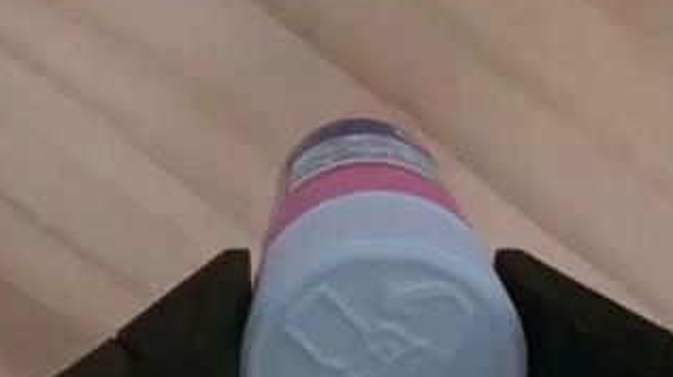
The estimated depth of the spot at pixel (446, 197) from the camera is 11 cm.
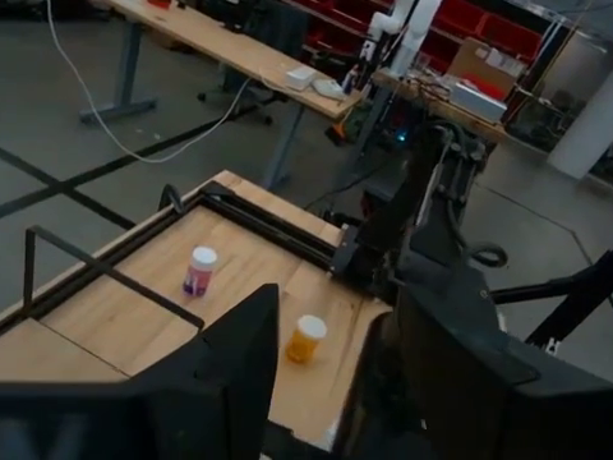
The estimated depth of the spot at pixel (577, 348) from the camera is 274 cm.
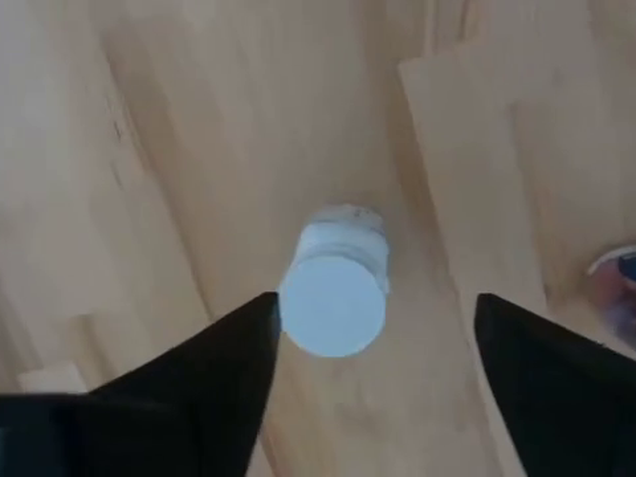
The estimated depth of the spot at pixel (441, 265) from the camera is 23 cm.
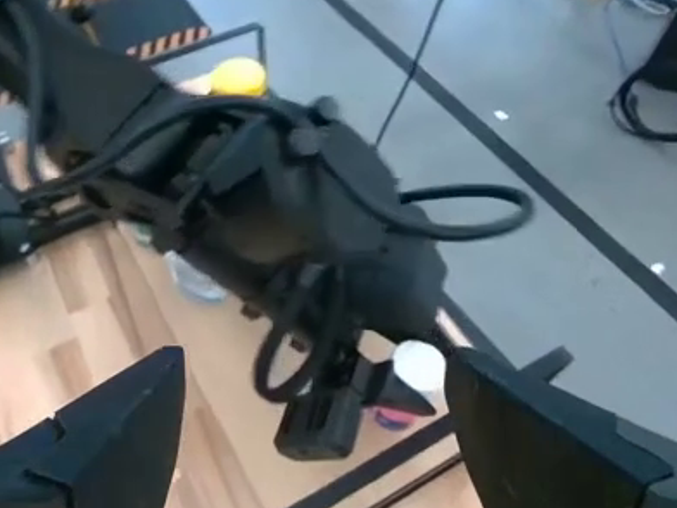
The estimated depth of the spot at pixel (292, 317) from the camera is 32 cm.
